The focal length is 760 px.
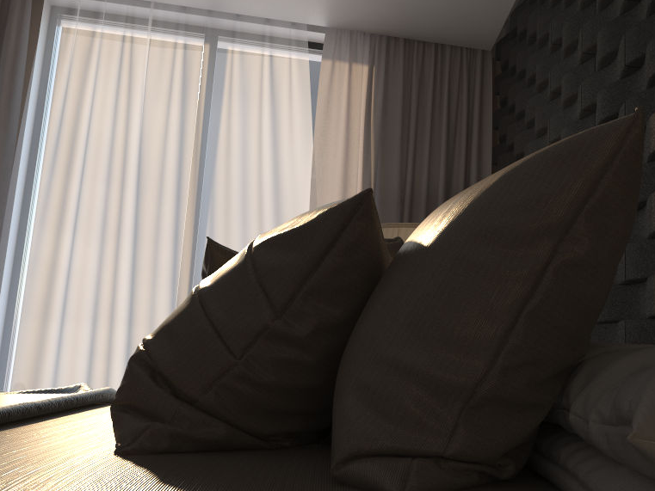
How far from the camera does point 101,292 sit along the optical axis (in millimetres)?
3771

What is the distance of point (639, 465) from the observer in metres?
0.70

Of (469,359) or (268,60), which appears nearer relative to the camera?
(469,359)

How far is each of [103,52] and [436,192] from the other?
1.88 m

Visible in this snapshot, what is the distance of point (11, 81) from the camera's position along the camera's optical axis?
3839 mm

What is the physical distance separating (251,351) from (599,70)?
1668 mm

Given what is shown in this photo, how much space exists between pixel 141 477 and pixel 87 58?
3.41 metres

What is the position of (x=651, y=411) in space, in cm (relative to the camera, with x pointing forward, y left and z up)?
(64, -28, -14)

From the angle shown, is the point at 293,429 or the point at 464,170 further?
the point at 464,170

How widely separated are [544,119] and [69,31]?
2.48m

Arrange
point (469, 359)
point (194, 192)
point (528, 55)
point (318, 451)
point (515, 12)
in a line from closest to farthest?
point (469, 359), point (318, 451), point (528, 55), point (515, 12), point (194, 192)

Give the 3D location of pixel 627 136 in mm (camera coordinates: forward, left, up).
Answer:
(892, -366, 133)

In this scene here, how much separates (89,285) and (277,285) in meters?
2.88

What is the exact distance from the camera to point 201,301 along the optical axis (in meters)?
1.23

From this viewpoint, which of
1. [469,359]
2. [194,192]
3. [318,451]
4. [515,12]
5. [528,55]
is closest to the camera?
[469,359]

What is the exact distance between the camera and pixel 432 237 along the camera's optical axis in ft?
3.34

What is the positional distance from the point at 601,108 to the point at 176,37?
8.31 feet

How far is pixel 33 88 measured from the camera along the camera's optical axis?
3884mm

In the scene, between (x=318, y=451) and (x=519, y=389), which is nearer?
(x=519, y=389)

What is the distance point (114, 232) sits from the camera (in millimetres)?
3819

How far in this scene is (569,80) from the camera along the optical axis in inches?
102

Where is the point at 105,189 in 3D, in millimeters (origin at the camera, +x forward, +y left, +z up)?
(3873, 1096, 281)

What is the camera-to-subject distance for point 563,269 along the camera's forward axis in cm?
92
